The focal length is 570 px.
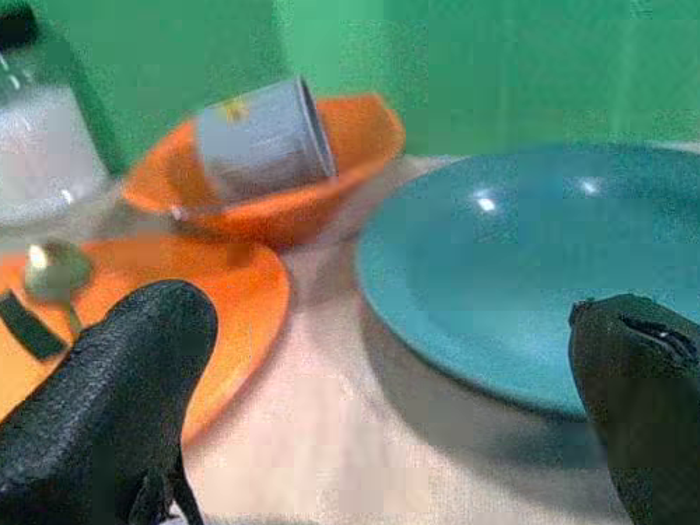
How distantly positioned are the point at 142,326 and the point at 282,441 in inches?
6.70

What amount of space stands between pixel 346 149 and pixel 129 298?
0.337 metres

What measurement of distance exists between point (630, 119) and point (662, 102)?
0.023m

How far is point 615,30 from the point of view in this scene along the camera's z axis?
1.261 feet

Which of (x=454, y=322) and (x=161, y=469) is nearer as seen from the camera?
(x=161, y=469)

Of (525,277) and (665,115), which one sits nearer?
(525,277)

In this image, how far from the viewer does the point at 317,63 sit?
0.429 meters

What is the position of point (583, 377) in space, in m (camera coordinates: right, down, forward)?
(0.039, 0.019, 0.095)

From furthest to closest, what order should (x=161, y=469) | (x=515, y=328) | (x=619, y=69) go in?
(x=619, y=69) → (x=515, y=328) → (x=161, y=469)

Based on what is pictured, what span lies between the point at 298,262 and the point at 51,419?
0.927 feet

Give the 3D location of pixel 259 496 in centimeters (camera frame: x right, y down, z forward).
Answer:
(-3.5, 9.0, 21.7)

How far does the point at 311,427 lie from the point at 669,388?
0.609 feet

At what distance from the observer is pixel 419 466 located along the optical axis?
8.61 inches

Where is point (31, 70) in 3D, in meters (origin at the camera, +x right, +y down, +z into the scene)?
(-0.237, -0.142, 0.417)

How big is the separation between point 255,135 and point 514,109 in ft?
0.654

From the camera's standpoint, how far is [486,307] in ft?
0.908

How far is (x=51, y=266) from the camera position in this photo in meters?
0.336

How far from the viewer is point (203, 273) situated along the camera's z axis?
339mm

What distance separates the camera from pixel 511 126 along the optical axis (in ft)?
1.412

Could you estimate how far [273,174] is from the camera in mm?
346

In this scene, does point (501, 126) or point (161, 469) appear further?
point (501, 126)

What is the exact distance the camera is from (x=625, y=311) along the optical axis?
3.38 inches

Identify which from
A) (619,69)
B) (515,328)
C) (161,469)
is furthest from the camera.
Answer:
(619,69)
